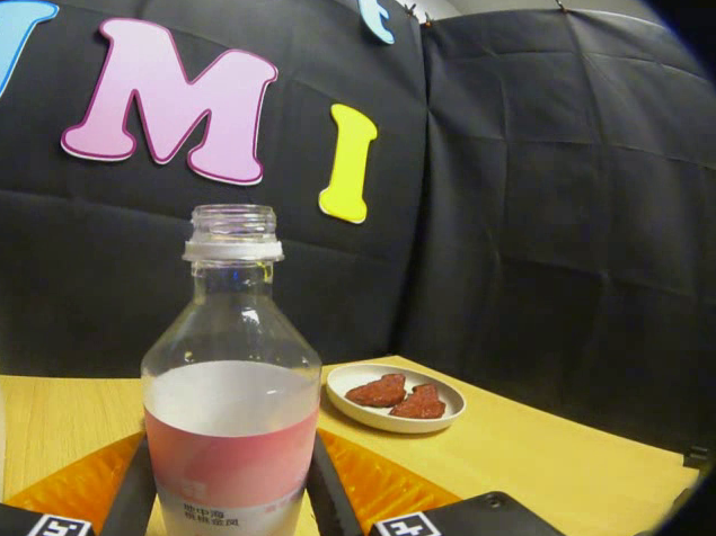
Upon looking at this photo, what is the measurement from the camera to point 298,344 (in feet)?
0.367

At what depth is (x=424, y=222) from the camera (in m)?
1.084

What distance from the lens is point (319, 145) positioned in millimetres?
713

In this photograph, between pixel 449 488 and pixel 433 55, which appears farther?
pixel 433 55

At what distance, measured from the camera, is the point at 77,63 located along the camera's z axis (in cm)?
32.0

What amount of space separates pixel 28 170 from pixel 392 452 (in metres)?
0.562

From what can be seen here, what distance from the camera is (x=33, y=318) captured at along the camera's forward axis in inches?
12.79

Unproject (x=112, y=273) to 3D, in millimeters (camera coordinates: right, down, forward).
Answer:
(-322, 5, 412)

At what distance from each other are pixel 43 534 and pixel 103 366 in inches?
18.66

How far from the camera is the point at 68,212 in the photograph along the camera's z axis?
35.4cm

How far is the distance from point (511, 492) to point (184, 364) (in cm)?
35.6

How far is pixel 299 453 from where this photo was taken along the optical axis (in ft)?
0.346

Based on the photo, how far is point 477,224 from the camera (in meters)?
1.021

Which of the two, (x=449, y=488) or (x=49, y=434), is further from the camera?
(x=449, y=488)

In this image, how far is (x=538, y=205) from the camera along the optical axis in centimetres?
93.7

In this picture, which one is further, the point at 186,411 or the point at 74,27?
the point at 74,27

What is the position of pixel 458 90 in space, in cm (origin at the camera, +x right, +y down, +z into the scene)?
(38.6, -66.3, 108.2)

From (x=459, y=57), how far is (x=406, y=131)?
0.496 meters

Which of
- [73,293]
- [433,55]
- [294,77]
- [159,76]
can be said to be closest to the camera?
[73,293]

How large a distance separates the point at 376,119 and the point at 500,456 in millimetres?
843

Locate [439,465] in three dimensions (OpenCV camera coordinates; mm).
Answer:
(98, 218, 317)

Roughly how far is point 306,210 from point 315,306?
22.6 cm

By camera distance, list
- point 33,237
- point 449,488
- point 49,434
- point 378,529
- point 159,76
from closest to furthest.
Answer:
point 378,529
point 49,434
point 449,488
point 33,237
point 159,76
